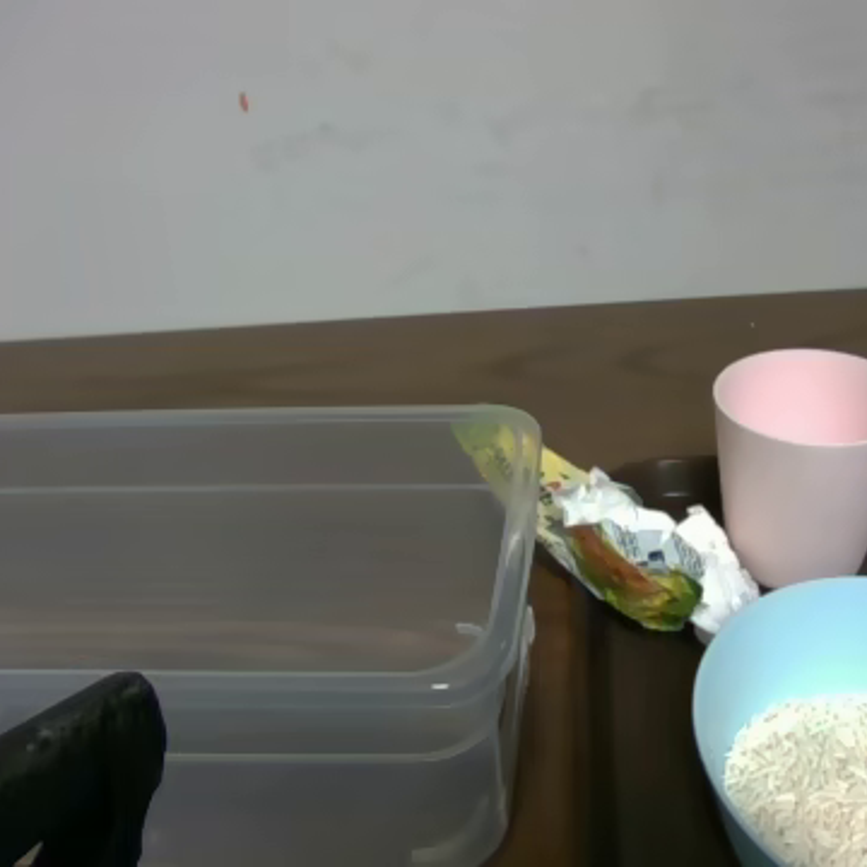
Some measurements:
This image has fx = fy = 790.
1. how far forward must the claw go to be level with the rice
No need to be exact. Don't use digits.
Ninety-five millimetres
2. Is the separation between the bowl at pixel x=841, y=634 and the tool tip below 400 millimetres? Answer yes or no.
Yes
3. Compute the up-down displacement of the rice from the gripper's pointing axis in the end effector's frame. No need to be exact. Don't use digits.
Down by one hundred thirty millimetres
4. Is the rice on the gripper's right or left side?
Right
